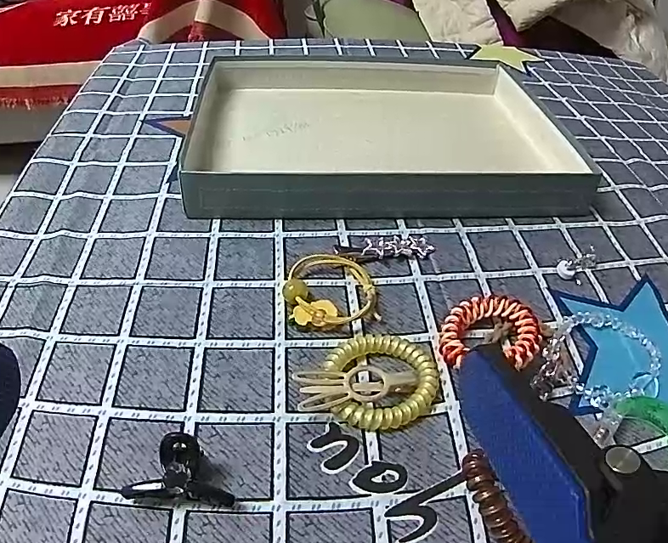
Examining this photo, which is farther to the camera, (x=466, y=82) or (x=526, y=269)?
(x=466, y=82)

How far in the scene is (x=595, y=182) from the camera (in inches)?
13.27

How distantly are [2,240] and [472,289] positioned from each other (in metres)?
0.295

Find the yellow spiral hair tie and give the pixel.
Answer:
[379,383]

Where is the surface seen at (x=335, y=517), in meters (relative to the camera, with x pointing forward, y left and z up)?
(0.194, -0.004, -0.099)

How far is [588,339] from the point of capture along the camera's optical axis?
27.1 centimetres

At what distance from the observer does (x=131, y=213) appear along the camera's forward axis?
12.73 inches

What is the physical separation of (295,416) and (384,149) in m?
0.241

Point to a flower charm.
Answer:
(317, 315)

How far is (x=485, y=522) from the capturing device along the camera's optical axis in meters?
0.195

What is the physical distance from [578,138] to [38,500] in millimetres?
496

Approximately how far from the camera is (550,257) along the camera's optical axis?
320mm

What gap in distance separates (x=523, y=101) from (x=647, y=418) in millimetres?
319

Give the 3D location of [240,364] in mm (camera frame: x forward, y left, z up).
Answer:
(247, 44, -45)

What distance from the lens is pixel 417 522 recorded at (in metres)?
0.195

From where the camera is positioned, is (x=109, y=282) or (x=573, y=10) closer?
(x=109, y=282)

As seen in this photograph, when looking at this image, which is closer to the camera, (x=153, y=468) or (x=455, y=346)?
(x=153, y=468)

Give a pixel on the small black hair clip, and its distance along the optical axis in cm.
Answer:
(178,472), 18.5 cm

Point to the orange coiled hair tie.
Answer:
[489,328]

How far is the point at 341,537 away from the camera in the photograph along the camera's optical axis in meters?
0.188

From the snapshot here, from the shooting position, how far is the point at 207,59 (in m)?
0.535
